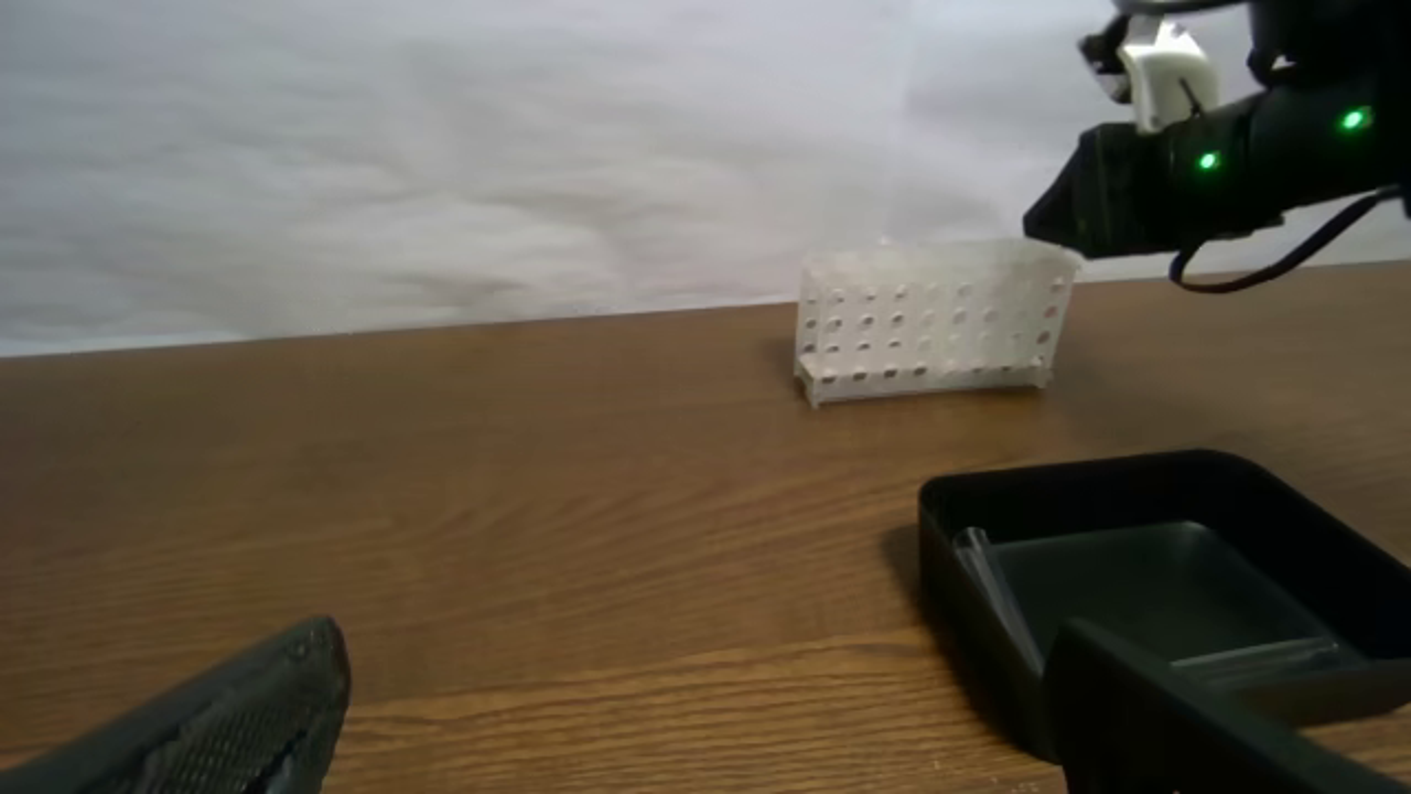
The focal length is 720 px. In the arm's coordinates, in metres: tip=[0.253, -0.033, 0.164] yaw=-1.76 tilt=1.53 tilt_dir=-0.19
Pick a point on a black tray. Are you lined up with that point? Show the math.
Black tray: pixel (1169, 548)
Spot straight below the gripper: below the image
Offset right in the image ≈ 0.241 m
Offset up in the image ≈ 0.222 m
Image right, in the arm's axes = (cos(yaw), sin(yaw)) = (cos(-1.76), sin(-1.76)) = (-0.188, -0.982)
Image up, in the arm's axes = (-sin(yaw), cos(yaw)) = (0.982, -0.188)
Move = offset right * image right + offset up * image up = 0.241 * (-0.188, -0.982) + 0.222 * (0.982, -0.188) = (0.173, -0.278) m
Goal = tip + move = (0.253, -0.033) + (0.173, -0.278) = (0.426, -0.311) m
Distance to move = sqrt(0.173^2 + (-0.278)^2) = 0.327 m
Lined up (within 0.02 m)? 0.327 >= 0.02, so no
